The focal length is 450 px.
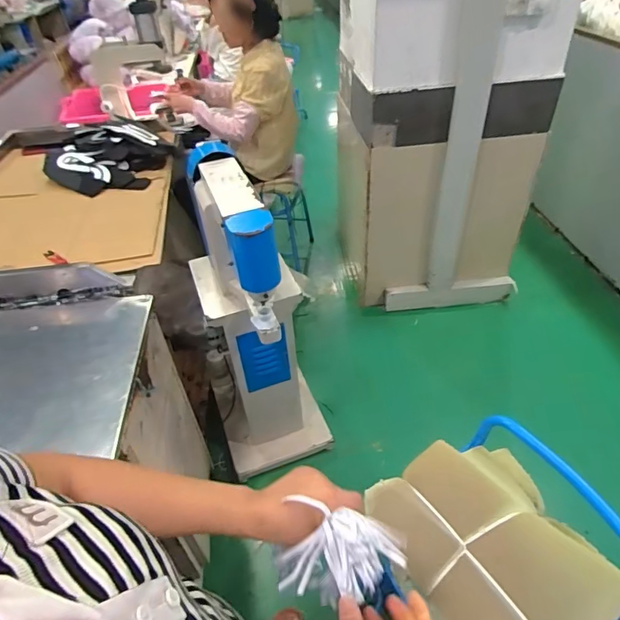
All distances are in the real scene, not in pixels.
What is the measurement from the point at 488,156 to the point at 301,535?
1647 mm

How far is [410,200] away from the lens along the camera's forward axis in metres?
1.860

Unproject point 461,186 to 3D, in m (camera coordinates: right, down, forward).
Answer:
(0.607, -0.494, 1.786)

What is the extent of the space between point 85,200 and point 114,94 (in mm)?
789

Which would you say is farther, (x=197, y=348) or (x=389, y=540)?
(x=197, y=348)

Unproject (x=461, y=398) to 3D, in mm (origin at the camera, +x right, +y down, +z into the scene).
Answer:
(578, 338, 1701)

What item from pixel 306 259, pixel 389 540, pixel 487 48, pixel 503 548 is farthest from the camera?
pixel 306 259

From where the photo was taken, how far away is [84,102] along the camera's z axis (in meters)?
2.417

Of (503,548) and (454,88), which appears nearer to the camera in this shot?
(503,548)

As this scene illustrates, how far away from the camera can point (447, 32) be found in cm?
144.5

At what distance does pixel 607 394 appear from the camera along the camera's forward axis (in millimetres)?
1777

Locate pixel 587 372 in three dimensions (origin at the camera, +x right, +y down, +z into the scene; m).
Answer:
(1.168, 0.263, 1.876)

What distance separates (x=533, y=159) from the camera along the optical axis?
169.4 cm

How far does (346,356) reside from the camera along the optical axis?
1.945 metres

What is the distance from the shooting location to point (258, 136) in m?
1.937

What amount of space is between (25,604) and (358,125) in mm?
1804

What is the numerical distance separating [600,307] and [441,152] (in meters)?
1.137

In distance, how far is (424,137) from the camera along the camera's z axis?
1.660 meters

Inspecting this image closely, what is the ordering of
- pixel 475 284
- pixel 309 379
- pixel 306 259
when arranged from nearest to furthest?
pixel 309 379 → pixel 475 284 → pixel 306 259

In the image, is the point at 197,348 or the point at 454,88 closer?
the point at 454,88

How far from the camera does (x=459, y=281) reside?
6.941ft

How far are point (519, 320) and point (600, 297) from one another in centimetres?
43.7

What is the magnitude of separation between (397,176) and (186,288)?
1043 mm
